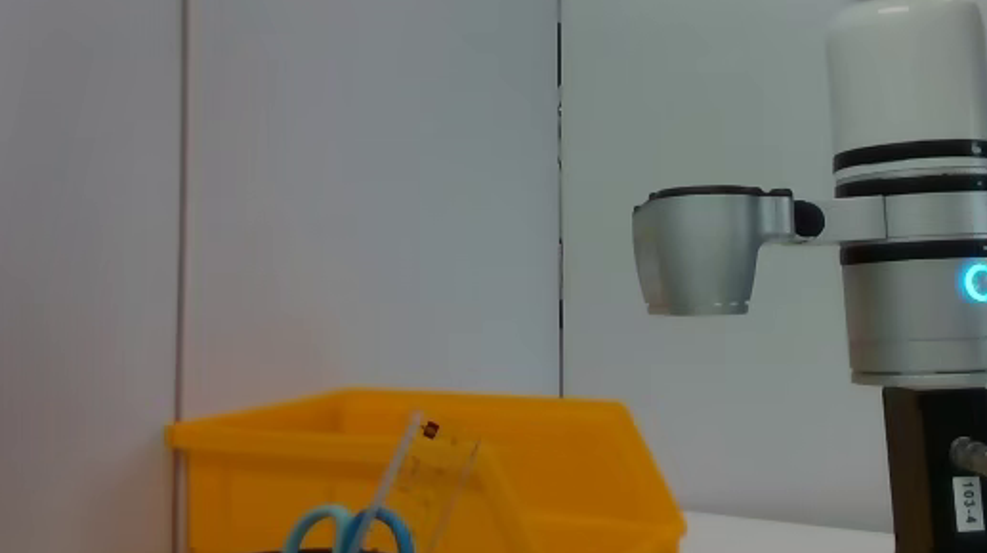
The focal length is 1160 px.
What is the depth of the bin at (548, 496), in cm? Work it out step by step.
True span ≈ 24.0 cm
Edge pixels: (188, 492), (674, 506)
Span in the image = √((674 − 188)² + (506 − 492)²) = 486 px
Distance = focal length × true span / span in the image = 1160 × 24.0 / 486 = 57.3 cm
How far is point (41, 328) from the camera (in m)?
0.508
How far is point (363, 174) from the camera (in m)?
0.715
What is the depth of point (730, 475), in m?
0.880
